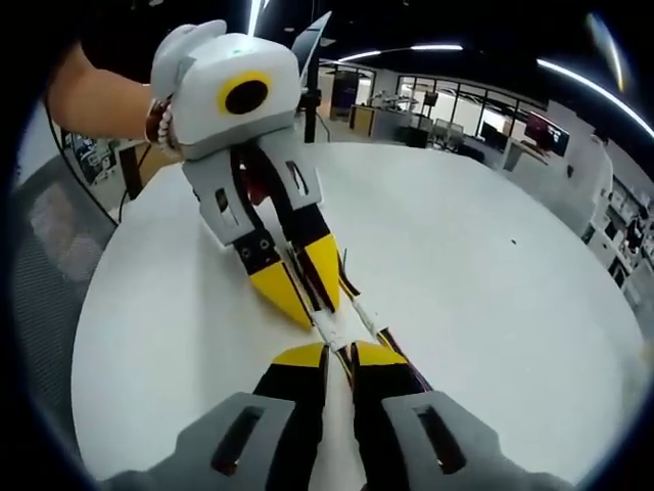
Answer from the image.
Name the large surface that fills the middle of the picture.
It is a white table.

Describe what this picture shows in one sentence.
Two grippers with yellow tips hold thin wires with white connectors over a white table in an office-like room.

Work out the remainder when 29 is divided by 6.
5

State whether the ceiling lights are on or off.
Switched on

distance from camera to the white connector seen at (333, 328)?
Approximately 0.14 m.

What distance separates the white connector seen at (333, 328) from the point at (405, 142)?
Roughly 5.17 m.

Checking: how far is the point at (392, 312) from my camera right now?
Roughly 0.16 m from the viewpoint.

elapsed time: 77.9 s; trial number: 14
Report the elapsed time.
The elapsed time is 77.9 s.

